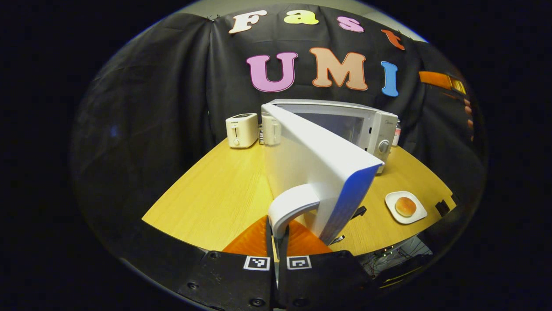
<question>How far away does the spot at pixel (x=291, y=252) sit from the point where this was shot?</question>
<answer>8 centimeters</answer>
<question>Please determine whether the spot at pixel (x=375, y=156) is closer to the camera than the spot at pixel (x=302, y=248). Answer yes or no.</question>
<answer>no</answer>
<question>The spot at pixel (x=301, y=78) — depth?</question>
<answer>65 centimeters</answer>
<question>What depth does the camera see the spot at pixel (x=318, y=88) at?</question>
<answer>67 centimeters</answer>
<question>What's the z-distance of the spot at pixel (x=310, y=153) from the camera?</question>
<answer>10 centimeters</answer>
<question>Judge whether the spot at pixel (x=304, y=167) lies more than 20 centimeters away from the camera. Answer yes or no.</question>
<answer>no</answer>
